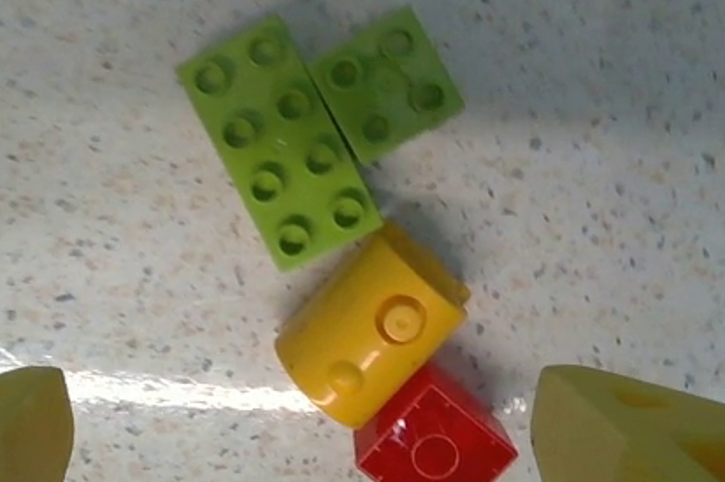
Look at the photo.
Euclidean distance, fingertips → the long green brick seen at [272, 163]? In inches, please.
My estimate: 3.8 in.
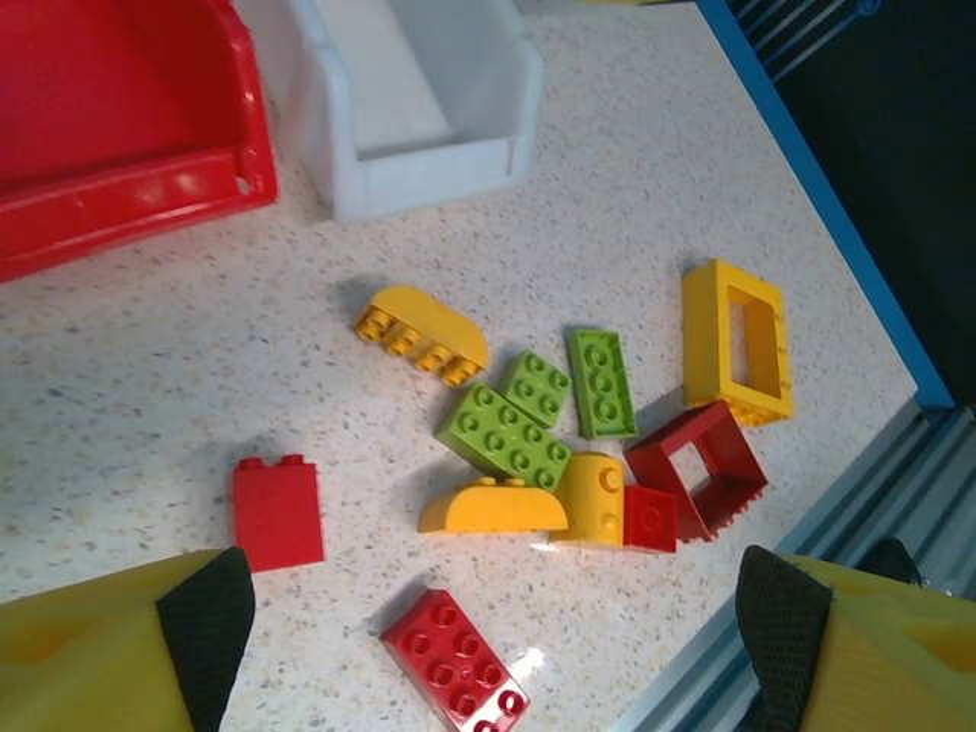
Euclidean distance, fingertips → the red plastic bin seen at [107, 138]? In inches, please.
My estimate: 11.0 in.
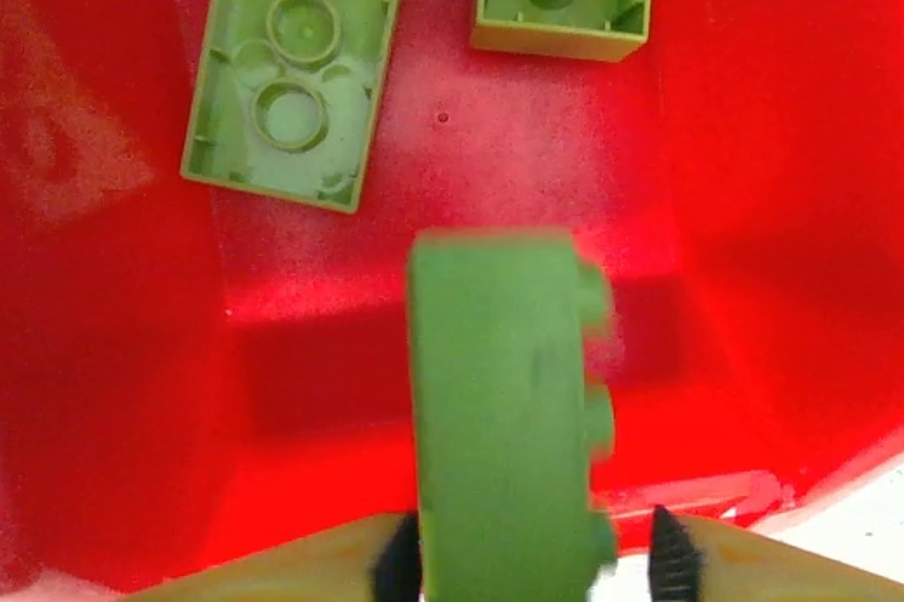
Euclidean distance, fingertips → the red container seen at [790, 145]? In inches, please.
My estimate: 2.8 in.
